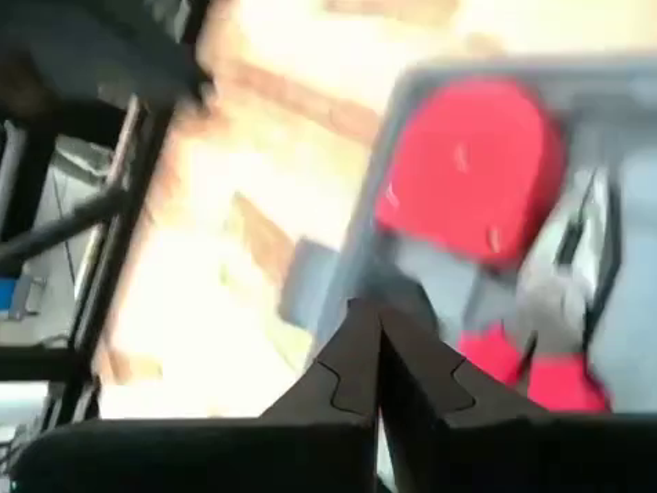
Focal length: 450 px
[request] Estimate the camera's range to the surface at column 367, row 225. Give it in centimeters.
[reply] about 22.3 centimetres
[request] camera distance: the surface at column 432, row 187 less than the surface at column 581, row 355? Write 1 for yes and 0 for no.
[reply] 0
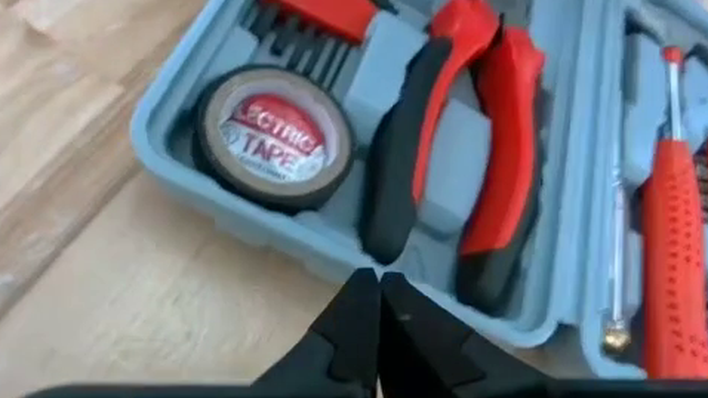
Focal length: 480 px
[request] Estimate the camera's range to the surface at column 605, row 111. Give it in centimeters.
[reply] about 18.6 centimetres
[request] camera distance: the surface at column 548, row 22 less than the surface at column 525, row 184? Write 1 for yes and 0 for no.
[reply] 0
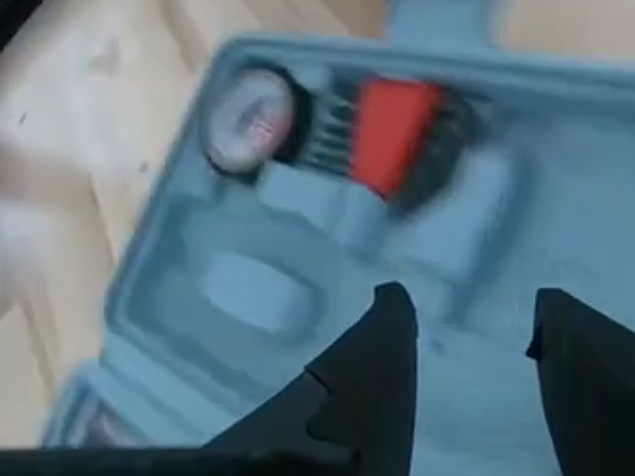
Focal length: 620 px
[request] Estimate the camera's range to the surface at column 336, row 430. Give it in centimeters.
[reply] about 6.2 centimetres
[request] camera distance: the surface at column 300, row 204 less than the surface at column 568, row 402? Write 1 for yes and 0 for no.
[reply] 0
